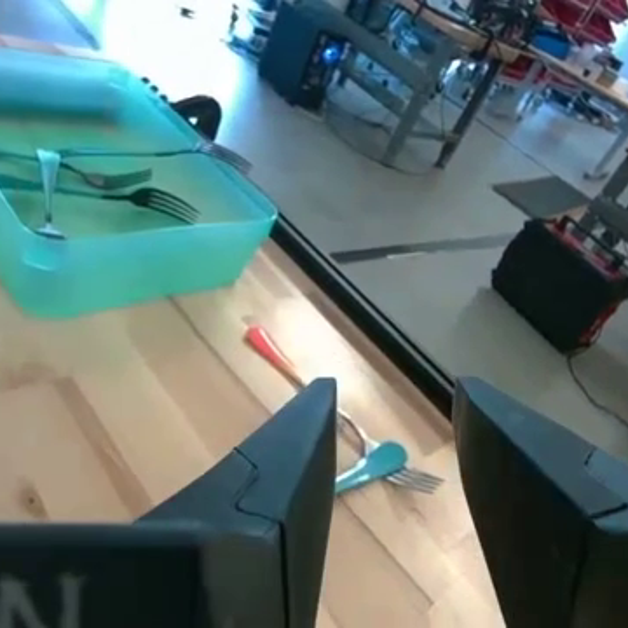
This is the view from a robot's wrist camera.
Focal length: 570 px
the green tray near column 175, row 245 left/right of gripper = Left.
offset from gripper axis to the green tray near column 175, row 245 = Left: 12.9 centimetres, then down: 3.6 centimetres.
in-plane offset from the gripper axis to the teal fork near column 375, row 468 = Right: 0.3 centimetres, then down: 16.8 centimetres.
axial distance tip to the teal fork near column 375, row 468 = 20.9 centimetres.
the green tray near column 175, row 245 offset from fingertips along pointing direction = 26.7 centimetres.
